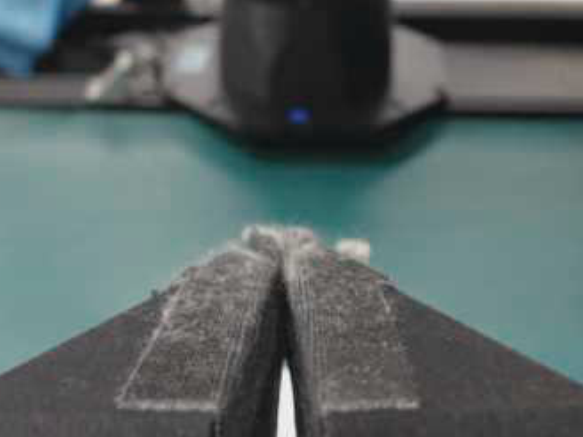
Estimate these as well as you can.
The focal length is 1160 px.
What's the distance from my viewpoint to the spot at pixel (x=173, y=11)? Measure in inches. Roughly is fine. The spot at pixel (x=173, y=11) appears at a camera distance of 36 inches.
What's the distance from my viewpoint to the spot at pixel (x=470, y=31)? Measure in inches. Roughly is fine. The spot at pixel (x=470, y=31) appears at a camera distance of 38 inches.
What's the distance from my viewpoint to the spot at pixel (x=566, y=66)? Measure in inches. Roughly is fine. The spot at pixel (x=566, y=66) appears at a camera distance of 36 inches.
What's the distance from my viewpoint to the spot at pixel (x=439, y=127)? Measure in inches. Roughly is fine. The spot at pixel (x=439, y=127) appears at a camera distance of 31 inches.
